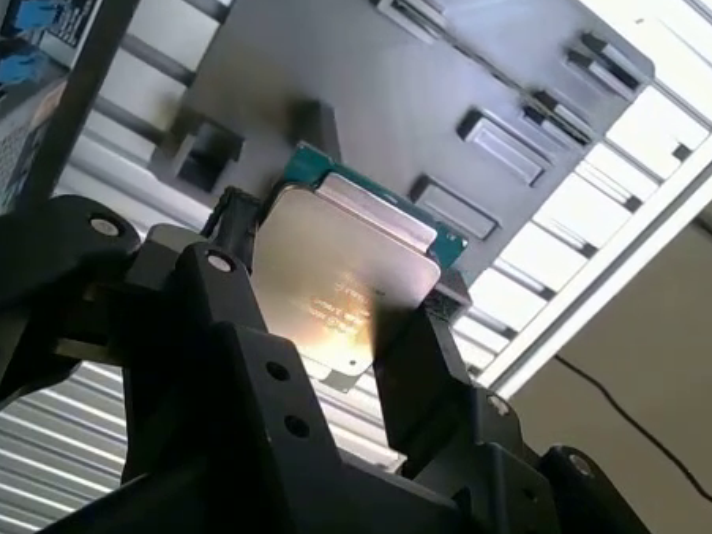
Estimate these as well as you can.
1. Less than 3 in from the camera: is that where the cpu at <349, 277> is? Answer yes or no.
No
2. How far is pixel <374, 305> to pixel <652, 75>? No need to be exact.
About 11 in
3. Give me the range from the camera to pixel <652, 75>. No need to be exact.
About 14 in
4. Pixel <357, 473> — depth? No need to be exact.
About 3 in
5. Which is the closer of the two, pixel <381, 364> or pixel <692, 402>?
Pixel <381, 364>
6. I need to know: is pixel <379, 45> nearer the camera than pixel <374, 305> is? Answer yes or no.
No
